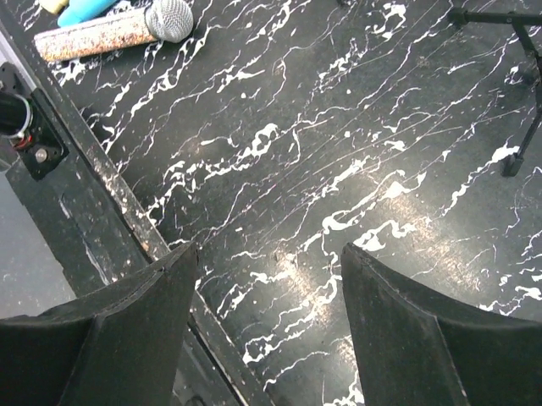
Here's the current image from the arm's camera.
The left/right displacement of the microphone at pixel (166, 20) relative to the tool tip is 4.9 in to the left.
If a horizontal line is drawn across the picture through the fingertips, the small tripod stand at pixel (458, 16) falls above it.
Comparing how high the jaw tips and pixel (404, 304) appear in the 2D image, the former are higher.
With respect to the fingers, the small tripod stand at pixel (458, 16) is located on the right.
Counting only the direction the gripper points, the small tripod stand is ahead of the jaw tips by 11.2 in.
